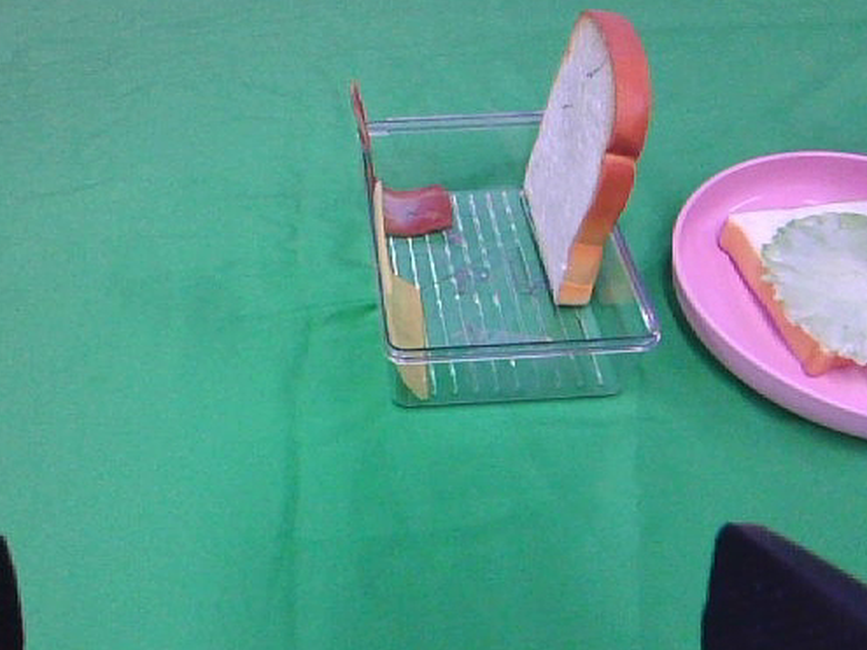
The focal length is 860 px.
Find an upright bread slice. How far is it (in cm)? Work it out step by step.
Pixel: (591, 146)
Edges: (548, 286), (625, 20)
Size in pixels = sqrt((625 - 548)**2 + (286 - 20)**2) = 277 px
True size ~ 14.3 cm
Distance = focal length * true size / size in pixels = 860 * 14.3 / 277 = 44.4 cm
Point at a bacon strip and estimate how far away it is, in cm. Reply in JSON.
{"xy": [415, 209], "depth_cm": 52.8}
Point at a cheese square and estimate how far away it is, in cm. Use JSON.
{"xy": [408, 325], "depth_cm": 46.8}
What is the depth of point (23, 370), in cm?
46.1
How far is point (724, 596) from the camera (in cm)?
11.6
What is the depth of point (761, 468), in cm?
42.3
